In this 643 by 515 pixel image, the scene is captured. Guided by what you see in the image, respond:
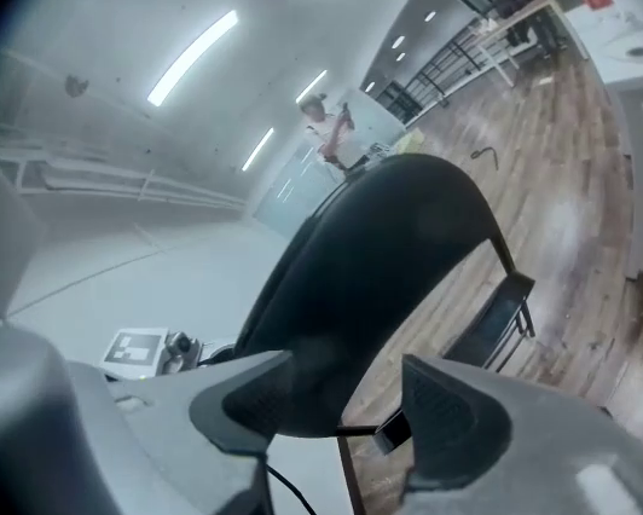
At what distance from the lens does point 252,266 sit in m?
2.784

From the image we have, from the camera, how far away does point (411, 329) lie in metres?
1.087

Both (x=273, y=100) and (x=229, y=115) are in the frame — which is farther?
(x=273, y=100)

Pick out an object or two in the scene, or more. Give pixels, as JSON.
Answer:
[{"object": "curved backrest", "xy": [376, 253]}, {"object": "seat", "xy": [493, 320]}]

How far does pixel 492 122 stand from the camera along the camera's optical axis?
1.211 meters

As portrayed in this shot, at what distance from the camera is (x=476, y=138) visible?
1399mm

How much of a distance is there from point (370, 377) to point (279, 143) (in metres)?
5.637

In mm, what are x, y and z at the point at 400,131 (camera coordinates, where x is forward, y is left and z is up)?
(4885, -2450, 4182)

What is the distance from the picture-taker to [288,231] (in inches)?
211.50

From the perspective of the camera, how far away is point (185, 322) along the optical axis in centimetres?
117.5

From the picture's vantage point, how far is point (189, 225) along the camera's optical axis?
2559mm

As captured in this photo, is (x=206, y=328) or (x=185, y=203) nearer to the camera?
(x=206, y=328)

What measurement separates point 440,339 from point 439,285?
384 millimetres

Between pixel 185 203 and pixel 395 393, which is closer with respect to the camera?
pixel 395 393

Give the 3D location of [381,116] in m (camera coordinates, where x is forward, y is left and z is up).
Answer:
(4.697, -1.737, 4.480)

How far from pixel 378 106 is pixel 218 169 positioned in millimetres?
5033

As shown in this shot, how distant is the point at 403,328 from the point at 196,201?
3.322 meters

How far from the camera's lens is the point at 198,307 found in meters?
1.394
